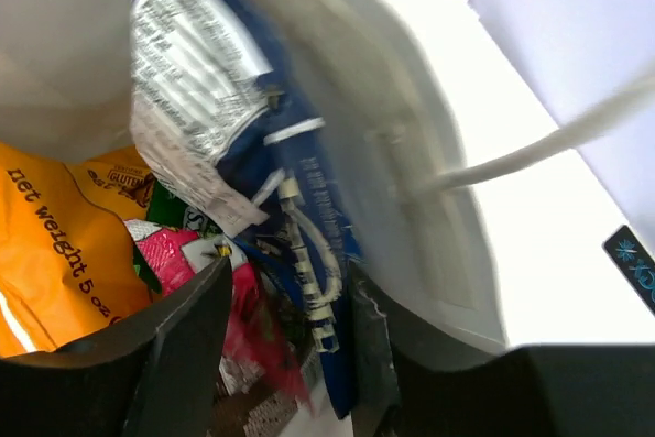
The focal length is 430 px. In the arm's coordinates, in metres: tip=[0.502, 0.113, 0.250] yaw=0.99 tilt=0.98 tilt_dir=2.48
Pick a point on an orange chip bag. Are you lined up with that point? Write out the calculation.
Orange chip bag: at (44, 275)
Where the gripper would land, going straight down: (284, 269)
Gap right in the image ≈ -0.084 m
Gap up in the image ≈ -0.004 m
Image right, in the arm's axes = (cos(yaw), sin(yaw)) = (cos(0.99), sin(0.99)) = (0.549, 0.836)
Image up, in the arm's axes = (-sin(yaw), cos(yaw)) = (-0.836, 0.549)
Move = gap right × image right + gap up × image up = -0.084 × (0.549, 0.836) + (-0.004) × (-0.836, 0.549) = (-0.043, -0.072) m
Target = tip + move = (0.502, 0.113) + (-0.043, -0.072) = (0.459, 0.041) m
Distance to move = √((-0.043)² + (-0.072)²) = 0.084 m
Lined up (within 0.02 m)? 0.084 ≥ 0.02, so no
